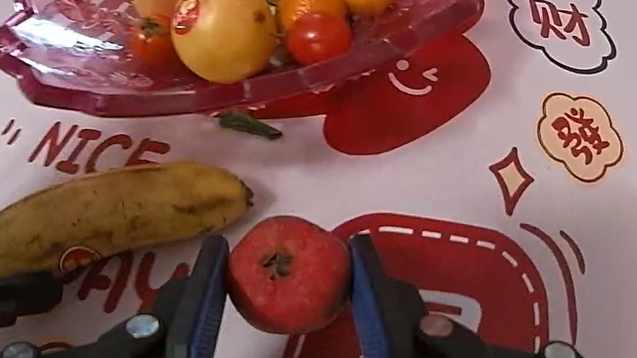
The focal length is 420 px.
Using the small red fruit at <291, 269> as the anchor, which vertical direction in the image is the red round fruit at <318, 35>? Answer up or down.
Up.
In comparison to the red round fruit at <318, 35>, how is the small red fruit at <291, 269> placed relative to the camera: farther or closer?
Closer.
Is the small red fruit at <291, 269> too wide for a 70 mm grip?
No.
